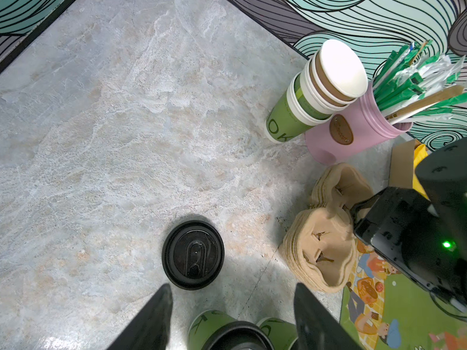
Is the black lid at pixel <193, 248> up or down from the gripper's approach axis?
The gripper should go down.

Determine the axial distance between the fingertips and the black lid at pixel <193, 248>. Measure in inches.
6 in.

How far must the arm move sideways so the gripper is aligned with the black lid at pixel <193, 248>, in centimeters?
That's 5 cm left.

